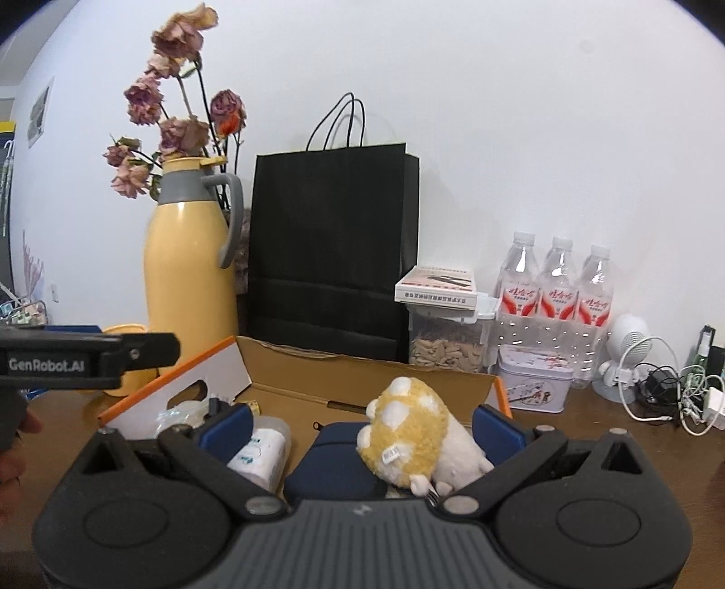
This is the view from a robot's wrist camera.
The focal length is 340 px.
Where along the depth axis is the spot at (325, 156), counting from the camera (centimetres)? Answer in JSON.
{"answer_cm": 43.5}
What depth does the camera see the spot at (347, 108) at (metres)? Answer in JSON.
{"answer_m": 0.497}
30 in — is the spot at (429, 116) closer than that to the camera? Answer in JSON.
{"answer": true}
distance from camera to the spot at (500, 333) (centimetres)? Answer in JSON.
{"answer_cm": 47.0}
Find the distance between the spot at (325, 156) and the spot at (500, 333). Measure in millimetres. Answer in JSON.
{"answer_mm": 361}
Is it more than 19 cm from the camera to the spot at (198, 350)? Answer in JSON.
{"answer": true}
